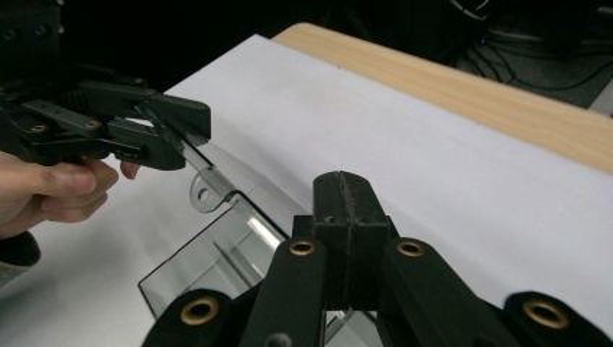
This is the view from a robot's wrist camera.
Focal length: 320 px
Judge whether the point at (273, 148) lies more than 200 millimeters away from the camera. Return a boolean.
true
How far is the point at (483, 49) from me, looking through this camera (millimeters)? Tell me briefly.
The point at (483, 49) is at a depth of 1444 millimeters.
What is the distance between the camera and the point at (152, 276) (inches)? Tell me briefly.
Along the camera's viewing axis, the point at (152, 276) is 9.5 inches out.
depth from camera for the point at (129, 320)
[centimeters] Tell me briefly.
The point at (129, 320) is at a depth of 27.0 centimeters.
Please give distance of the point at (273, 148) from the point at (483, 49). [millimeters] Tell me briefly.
The real-world distance between the point at (273, 148) and the point at (483, 49) is approximately 1480 millimeters.
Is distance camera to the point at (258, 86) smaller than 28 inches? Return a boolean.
true
